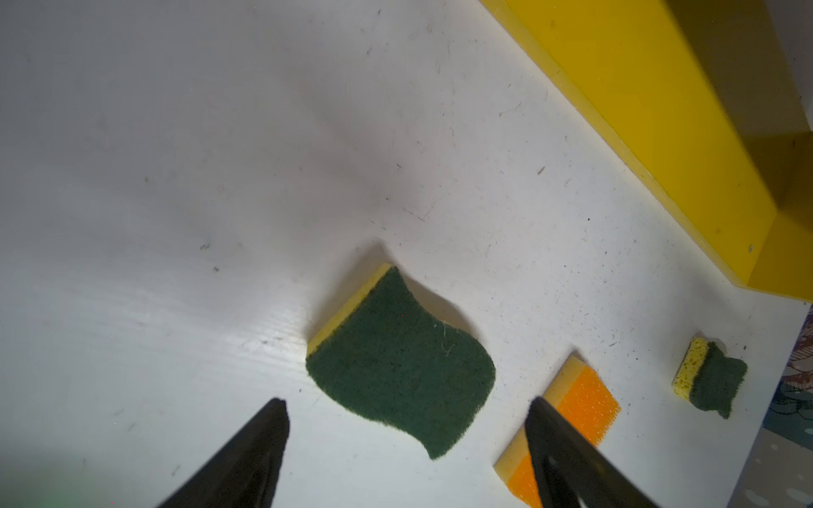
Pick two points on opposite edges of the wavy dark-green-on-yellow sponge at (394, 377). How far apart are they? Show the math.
Actual size ≈ 6.6 cm
Opposite edges: (361, 415), (444, 323)
Size in the image = √((444 - 361)² + (415 - 323)²) = 124 px
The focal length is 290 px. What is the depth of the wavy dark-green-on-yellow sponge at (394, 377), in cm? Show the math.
Distance = focal length × actual size / size in the image = 290 × 6.6 / 124 = 15.4 cm
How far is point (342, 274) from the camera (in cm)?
16.2
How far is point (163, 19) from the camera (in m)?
0.12
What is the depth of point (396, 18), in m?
0.15
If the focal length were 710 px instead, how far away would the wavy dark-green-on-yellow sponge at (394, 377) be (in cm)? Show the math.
Distance = focal length × actual size / size in the image = 710 × 6.6 / 124 = 37.8 cm
